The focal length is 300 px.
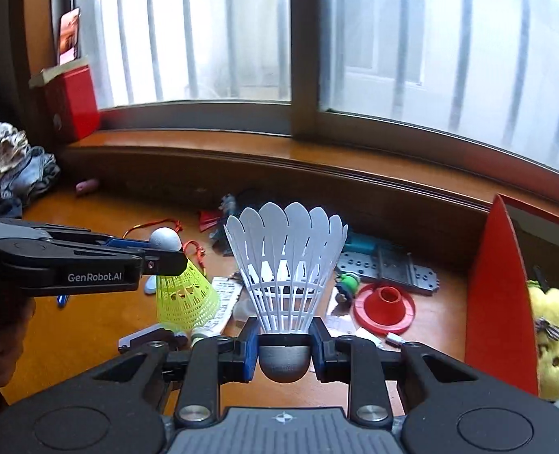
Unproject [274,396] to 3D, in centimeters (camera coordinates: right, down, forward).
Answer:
(-0.5, 14.6, 23.4)

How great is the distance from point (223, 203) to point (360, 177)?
0.199 metres

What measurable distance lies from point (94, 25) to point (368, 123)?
0.851 metres

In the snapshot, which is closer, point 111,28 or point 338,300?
point 338,300

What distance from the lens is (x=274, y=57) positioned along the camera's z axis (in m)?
0.559

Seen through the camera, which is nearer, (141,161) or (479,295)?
(479,295)

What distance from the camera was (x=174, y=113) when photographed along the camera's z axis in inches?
23.36

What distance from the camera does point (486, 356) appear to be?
19.9 centimetres

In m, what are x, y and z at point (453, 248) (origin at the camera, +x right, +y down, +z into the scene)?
(0.233, 0.025, 0.358)

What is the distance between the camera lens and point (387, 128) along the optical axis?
0.418 m

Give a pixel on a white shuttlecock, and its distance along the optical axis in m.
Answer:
(285,270), 0.129 m

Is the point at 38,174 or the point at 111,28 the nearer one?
the point at 38,174

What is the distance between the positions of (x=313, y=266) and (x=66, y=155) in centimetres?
75.3

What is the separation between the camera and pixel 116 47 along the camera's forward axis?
2.174 feet

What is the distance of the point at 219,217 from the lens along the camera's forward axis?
450mm

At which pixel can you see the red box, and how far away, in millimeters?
(497, 295), 226 millimeters

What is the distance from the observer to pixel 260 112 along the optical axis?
0.522 m

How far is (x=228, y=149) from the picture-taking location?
0.450 metres

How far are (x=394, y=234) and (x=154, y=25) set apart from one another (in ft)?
2.411
